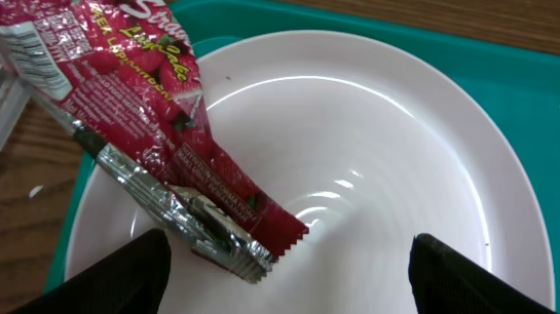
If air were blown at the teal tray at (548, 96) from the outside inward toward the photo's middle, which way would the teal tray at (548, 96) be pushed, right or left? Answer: Left.
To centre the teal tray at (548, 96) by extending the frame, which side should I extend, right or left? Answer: Right.
